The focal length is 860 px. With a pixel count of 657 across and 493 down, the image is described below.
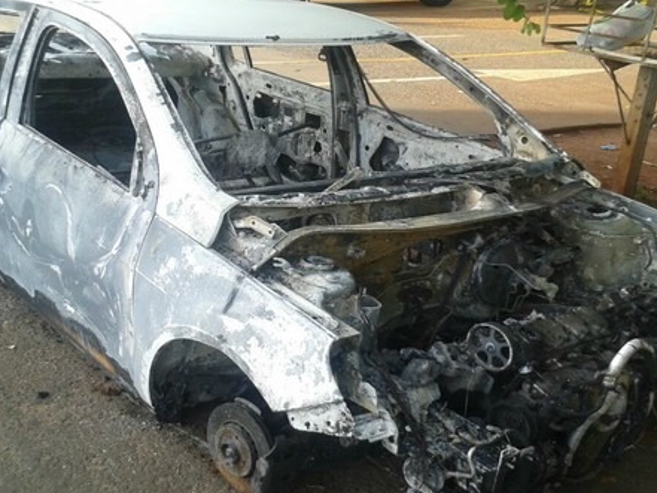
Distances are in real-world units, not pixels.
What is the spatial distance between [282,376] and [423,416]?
0.49 m

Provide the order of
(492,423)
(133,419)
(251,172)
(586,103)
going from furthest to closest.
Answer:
(586,103)
(251,172)
(133,419)
(492,423)

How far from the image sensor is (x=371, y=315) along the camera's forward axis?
285 cm

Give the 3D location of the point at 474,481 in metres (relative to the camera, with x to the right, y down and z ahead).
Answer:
(0.45, 0.72, 2.67)

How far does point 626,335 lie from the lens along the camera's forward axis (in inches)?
131

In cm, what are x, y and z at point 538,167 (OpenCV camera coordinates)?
(93, -35, 383)

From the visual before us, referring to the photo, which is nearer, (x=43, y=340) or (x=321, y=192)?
(x=321, y=192)

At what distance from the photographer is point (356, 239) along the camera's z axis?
10.4 ft

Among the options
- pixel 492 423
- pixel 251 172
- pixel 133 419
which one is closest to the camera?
pixel 492 423

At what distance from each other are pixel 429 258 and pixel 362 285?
34 centimetres

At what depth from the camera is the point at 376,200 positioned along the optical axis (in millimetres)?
3247

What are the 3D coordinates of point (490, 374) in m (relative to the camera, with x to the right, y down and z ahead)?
(0.57, 0.45, 3.05)

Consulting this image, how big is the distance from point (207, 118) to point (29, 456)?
7.75 ft

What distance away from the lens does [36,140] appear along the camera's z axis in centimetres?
369

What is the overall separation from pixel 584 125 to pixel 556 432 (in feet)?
22.1

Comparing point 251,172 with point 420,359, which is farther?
point 251,172

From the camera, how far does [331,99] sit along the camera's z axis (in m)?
4.61

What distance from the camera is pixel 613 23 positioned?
218 inches

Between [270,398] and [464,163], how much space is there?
5.84ft

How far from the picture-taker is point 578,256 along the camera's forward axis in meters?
3.84

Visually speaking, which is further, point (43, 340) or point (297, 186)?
point (43, 340)

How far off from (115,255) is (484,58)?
10.2 m

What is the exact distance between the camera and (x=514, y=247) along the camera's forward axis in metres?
3.63
